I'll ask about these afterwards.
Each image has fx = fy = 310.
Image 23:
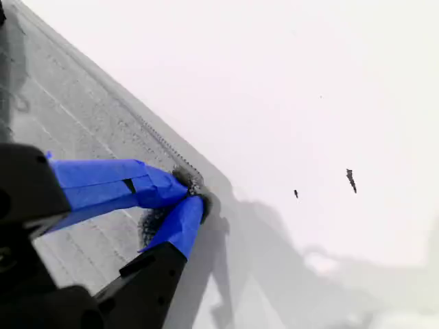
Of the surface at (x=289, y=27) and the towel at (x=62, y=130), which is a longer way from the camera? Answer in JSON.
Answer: {"result": "towel at (x=62, y=130)"}
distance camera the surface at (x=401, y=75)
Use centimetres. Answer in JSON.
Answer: {"result_cm": 12.0}
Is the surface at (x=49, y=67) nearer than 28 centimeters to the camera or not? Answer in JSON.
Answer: {"result": true}
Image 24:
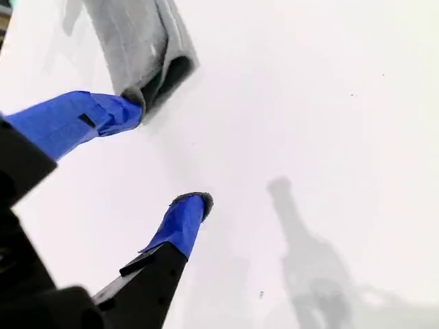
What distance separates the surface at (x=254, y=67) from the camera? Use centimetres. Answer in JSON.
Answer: {"result_cm": 24.0}
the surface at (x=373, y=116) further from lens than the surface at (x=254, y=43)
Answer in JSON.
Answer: {"result": false}
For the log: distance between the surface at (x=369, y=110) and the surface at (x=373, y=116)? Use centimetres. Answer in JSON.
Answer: {"result_cm": 0.5}
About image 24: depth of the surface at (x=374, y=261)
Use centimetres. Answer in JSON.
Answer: {"result_cm": 18.2}
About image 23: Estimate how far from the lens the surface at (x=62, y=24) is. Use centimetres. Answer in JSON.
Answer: {"result_cm": 19.3}
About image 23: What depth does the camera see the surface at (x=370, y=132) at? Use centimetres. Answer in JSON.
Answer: {"result_cm": 12.5}
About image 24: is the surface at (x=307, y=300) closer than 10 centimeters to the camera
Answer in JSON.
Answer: {"result": false}
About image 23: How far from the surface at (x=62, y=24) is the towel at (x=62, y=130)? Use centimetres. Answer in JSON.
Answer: {"result_cm": 6.6}
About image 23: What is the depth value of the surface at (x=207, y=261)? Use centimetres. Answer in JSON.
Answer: {"result_cm": 16.2}
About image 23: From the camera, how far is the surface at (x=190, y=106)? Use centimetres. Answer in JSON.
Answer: {"result_cm": 15.8}
